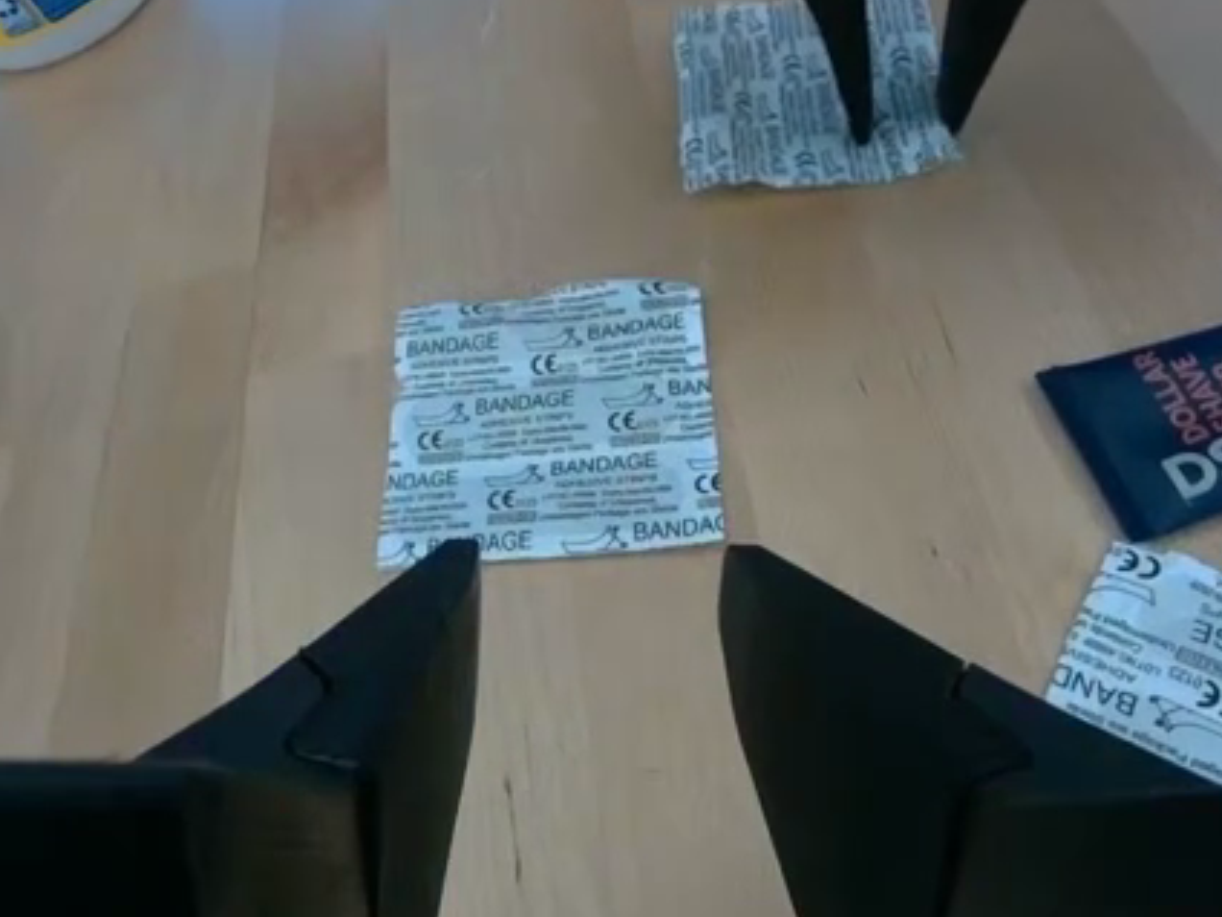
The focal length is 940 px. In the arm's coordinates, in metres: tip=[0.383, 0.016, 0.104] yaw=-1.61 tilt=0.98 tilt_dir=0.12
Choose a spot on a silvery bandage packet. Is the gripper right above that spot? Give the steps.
Silvery bandage packet: pixel (551, 419)
Spot straight below the gripper: (686, 802)
Gap right in the image ~ -0.026 m
Gap up in the image ~ 0.100 m
Image right, in the arm's axes = (cos(yaw), sin(yaw)) = (cos(-1.61), sin(-1.61)) = (-0.039, -0.999)
Image up, in the arm's axes = (-sin(yaw), cos(yaw)) = (0.999, -0.039)
Move = gap right * image right + gap up * image up = -0.026 * (-0.039, -0.999) + 0.100 * (0.999, -0.039) = (0.101, 0.022) m
Goal = tip + move = (0.383, 0.016) + (0.101, 0.022) = (0.484, 0.038) m
Length of the move = sqrt(0.101**2 + 0.022**2) = 0.103 m
Lined up (within 0.02 m)? 0.103 >= 0.02, so no
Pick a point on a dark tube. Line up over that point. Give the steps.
Dark tube: pixel (1211, 413)
Spot straight below the gripper: (686, 802)
Gap right in the image ~ 0.123 m
Gap up in the image ~ 0.071 m
Image right, in the arm's axes = (cos(yaw), sin(yaw)) = (cos(-1.61), sin(-1.61)) = (-0.039, -0.999)
Image up, in the arm's axes = (-sin(yaw), cos(yaw)) = (0.999, -0.039)
Move = gap right * image right + gap up * image up = 0.123 * (-0.039, -0.999) + 0.071 * (0.999, -0.039) = (0.066, -0.126) m
Goal = tip + move = (0.383, 0.016) + (0.066, -0.126) = (0.449, -0.110) m
Length of the move = sqrt(0.066**2 + (-0.126)**2) = 0.142 m
Already lined up (within 0.02 m)? 0.142 >= 0.02, so no
